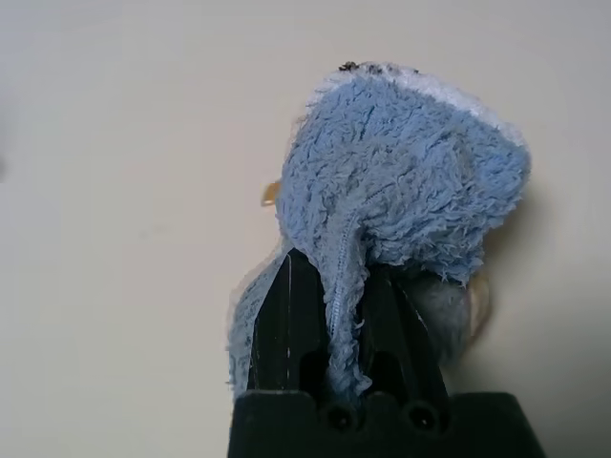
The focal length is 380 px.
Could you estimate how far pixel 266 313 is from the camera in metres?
0.091

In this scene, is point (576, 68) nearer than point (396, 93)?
No

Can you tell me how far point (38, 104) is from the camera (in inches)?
11.53

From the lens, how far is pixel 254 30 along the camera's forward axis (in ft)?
0.829

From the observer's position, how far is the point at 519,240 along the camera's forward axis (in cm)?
12.9

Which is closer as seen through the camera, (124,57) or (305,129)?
(305,129)

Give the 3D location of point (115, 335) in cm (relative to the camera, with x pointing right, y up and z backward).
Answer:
(-7.9, -4.5, -15.8)

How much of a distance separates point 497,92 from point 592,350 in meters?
0.112

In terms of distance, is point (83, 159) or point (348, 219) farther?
point (83, 159)

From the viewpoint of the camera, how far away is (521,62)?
0.169 meters

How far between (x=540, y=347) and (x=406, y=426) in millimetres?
76

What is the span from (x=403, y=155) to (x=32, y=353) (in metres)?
0.179

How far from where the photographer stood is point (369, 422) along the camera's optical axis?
0.198 ft

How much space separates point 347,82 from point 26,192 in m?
0.225

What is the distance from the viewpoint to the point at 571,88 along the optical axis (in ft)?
0.506

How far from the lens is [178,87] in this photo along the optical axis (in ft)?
0.802

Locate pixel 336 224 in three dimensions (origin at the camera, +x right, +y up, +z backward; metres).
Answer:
(0.010, 0.001, -0.102)

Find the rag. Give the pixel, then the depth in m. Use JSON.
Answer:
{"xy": [402, 181], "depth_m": 0.104}
